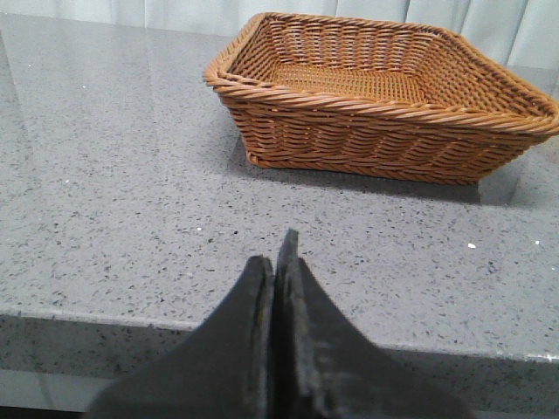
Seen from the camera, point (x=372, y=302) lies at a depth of 8 in.
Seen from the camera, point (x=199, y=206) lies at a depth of 10 in.
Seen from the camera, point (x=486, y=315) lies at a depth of 8 in.
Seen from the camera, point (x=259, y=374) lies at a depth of 3 in.
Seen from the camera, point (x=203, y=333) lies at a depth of 3 in.
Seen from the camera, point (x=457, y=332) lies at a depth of 8 in.
